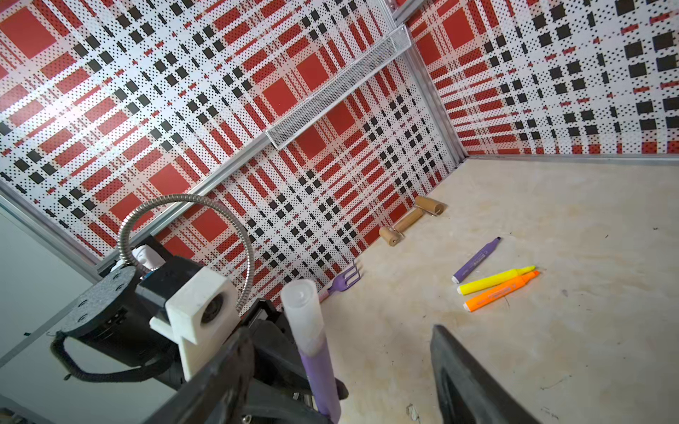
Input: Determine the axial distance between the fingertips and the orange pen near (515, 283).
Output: approx. 0.228 m
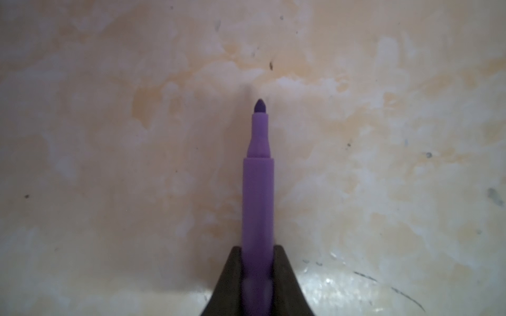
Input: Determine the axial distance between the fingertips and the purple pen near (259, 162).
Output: approx. 0.010 m
